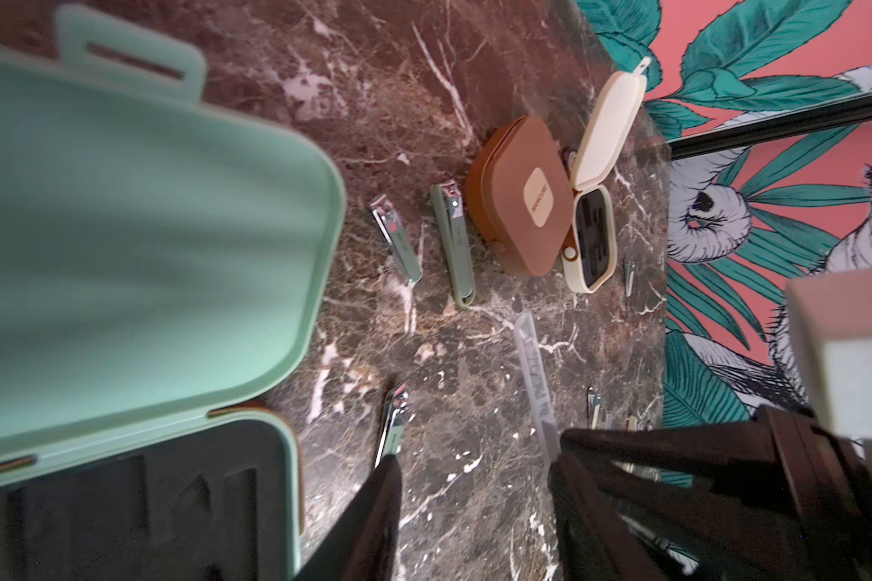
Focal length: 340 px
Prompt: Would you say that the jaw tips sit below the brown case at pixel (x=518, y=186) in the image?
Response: Yes.

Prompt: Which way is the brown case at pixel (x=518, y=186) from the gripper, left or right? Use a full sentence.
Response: To grasp the brown case at pixel (x=518, y=186), the jaws have to slide right.

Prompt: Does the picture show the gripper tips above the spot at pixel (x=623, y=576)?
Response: Yes.

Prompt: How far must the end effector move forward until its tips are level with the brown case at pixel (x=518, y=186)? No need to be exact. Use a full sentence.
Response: The approach-axis offset between the TCP and the brown case at pixel (x=518, y=186) is 8in.

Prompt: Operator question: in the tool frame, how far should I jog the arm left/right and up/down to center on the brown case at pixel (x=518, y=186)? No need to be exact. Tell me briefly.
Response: It's 1in right and 1in up.

